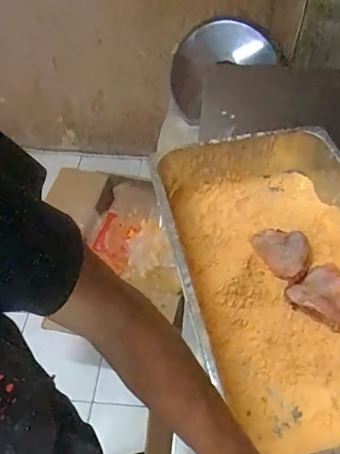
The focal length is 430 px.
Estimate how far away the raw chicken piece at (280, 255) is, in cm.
70.6
